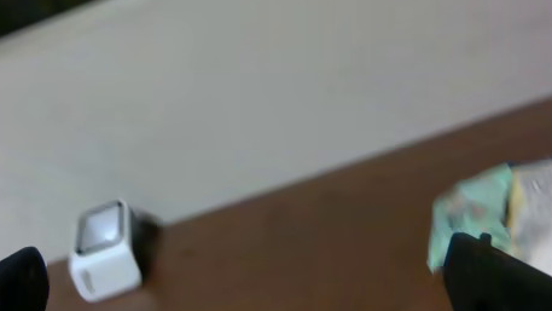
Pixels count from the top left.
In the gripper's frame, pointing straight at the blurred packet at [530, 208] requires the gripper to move down.
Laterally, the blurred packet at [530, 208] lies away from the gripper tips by 27.9 cm right.
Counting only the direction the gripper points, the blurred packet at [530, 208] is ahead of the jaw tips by 23.8 cm.
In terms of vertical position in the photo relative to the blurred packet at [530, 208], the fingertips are further down.
